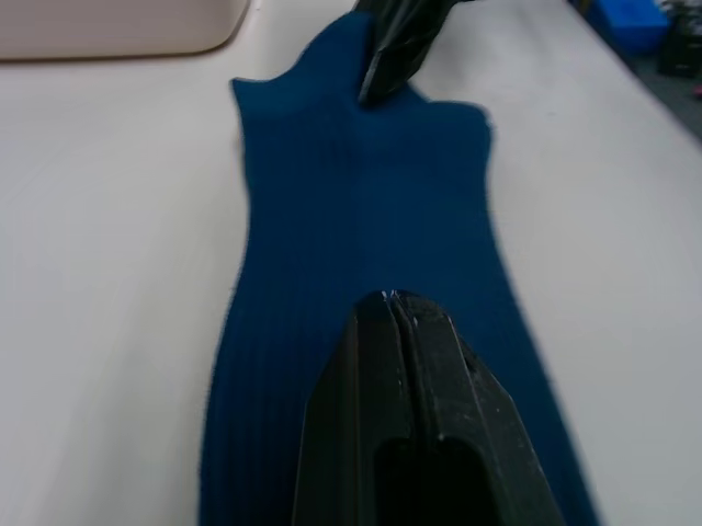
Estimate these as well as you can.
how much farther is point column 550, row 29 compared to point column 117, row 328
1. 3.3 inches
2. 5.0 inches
2
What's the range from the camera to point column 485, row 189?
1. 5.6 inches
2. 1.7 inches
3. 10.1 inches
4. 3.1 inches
1
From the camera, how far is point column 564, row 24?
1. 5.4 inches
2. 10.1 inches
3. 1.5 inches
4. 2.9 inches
2
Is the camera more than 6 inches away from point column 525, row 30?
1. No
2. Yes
2
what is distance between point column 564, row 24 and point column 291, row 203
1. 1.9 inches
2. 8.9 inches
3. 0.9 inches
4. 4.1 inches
2
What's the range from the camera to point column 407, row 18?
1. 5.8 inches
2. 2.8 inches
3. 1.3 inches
1
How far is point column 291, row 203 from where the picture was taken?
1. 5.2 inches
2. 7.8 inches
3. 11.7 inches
1
